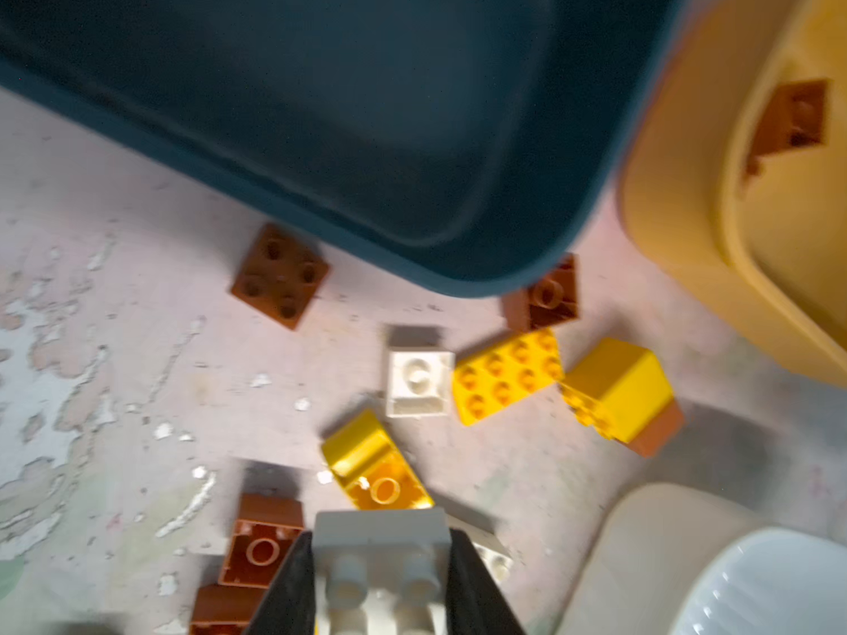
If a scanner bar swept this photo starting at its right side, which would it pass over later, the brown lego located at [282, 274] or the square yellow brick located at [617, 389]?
The brown lego
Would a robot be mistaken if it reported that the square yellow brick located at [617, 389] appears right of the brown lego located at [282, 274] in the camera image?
No
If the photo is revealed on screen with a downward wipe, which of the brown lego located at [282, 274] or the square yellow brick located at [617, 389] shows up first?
The brown lego
